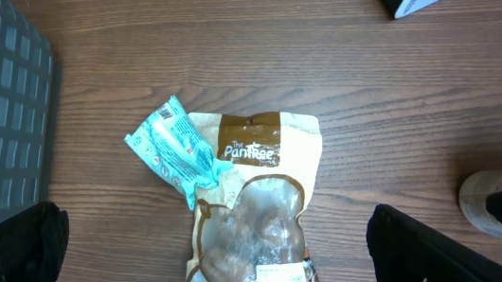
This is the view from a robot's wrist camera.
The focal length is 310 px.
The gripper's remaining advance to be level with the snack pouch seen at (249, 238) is 15.4 cm.
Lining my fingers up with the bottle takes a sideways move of 27.4 cm to the right.
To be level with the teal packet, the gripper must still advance 21.5 cm.
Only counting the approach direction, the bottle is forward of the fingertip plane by 16.6 cm.
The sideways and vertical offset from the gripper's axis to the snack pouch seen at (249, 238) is 4.2 cm to the right and 18.2 cm down.
